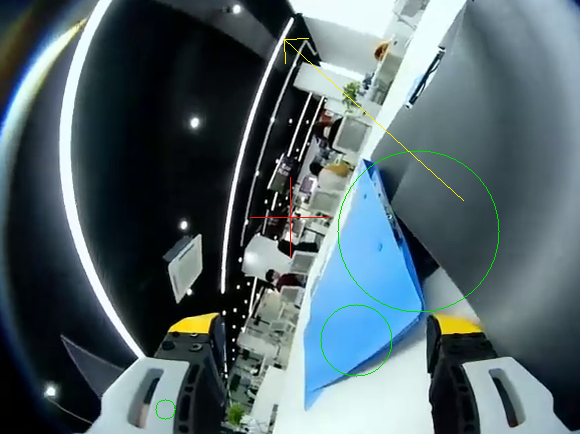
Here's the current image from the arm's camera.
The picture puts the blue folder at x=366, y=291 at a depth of 0.19 meters.
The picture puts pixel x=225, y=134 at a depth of 3.82 meters.
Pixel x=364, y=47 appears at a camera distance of 3.96 meters.
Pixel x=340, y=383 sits 0.20 meters from the camera.
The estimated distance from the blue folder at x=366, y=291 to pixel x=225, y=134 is 4.23 meters.
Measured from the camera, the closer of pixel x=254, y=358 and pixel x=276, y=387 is pixel x=276, y=387.
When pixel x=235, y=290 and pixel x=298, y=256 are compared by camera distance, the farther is pixel x=235, y=290.
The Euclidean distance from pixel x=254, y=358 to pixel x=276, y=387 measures 3.77 meters.
